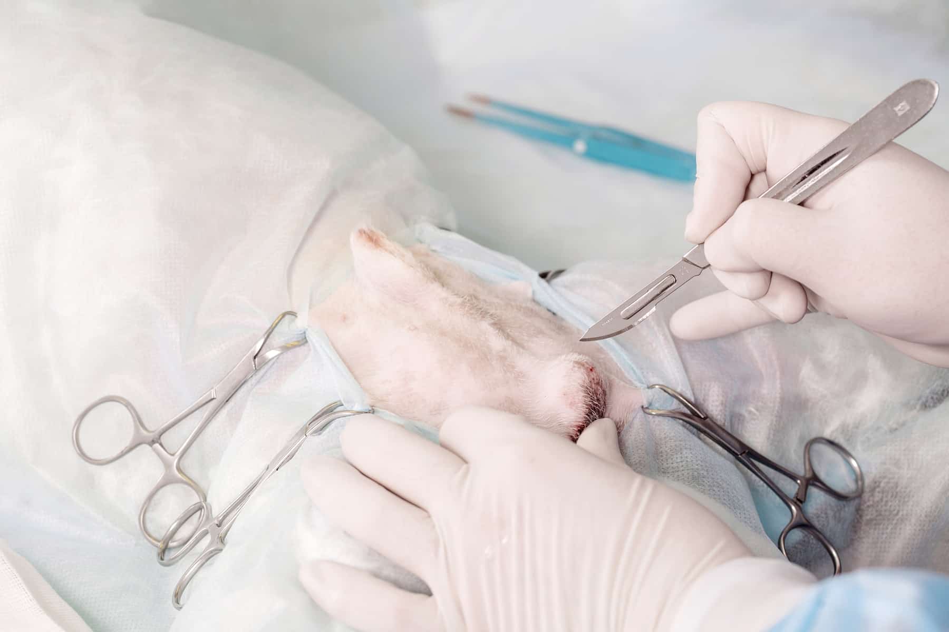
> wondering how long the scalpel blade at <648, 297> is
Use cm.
5.3
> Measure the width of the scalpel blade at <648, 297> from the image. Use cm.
0.9
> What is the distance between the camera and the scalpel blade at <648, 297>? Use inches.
14.9
